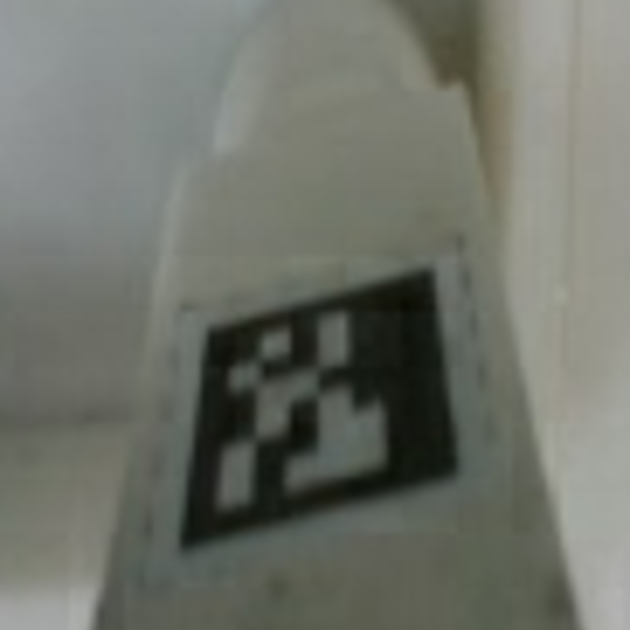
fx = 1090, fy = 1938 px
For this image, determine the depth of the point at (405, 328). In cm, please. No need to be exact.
In camera coordinates, the point at (405, 328) has a depth of 9 centimetres.

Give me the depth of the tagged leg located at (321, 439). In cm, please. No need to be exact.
In this image, the depth of the tagged leg located at (321, 439) is roughly 8 centimetres.

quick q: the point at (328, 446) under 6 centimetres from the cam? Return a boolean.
False

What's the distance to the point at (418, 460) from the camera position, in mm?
The z-distance from the camera to the point at (418, 460) is 80 millimetres.

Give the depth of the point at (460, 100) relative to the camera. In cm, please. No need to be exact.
The distance from the camera to the point at (460, 100) is 12 centimetres.

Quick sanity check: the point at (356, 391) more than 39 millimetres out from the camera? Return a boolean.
True

